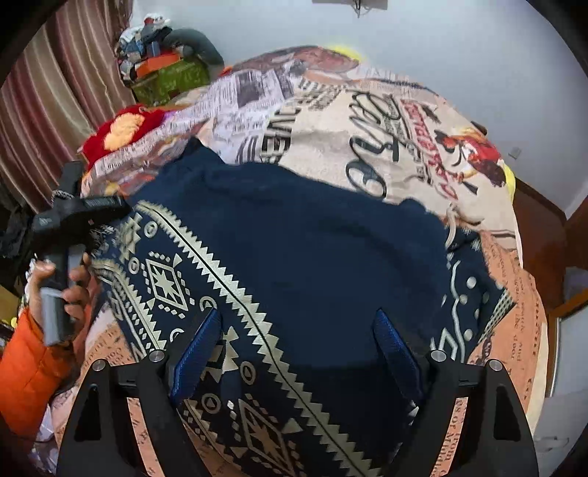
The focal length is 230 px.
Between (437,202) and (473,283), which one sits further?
(437,202)

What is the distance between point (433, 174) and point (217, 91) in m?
0.565

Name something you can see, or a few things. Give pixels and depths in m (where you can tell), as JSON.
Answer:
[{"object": "bed", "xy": [404, 121], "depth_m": 0.303}, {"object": "blue cloth", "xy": [316, 257]}]

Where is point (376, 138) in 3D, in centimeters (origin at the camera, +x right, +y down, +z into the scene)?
(10.4, -14.3, 25.9)

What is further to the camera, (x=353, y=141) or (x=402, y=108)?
(x=402, y=108)

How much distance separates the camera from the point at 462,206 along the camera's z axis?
9.10 inches

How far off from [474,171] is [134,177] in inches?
23.31

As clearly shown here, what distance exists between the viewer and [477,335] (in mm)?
115

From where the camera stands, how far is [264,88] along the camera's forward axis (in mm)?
448

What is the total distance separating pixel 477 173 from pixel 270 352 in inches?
15.09

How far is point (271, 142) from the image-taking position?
0.296 meters

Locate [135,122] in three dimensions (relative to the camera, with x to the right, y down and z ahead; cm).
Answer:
(-47.2, -36.8, 45.8)

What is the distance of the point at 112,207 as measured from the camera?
177mm

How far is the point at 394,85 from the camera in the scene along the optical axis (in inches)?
16.35

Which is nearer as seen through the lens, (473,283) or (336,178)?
(473,283)

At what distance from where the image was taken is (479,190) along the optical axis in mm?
250

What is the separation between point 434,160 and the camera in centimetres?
27.6

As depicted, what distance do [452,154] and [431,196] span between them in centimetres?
15.2
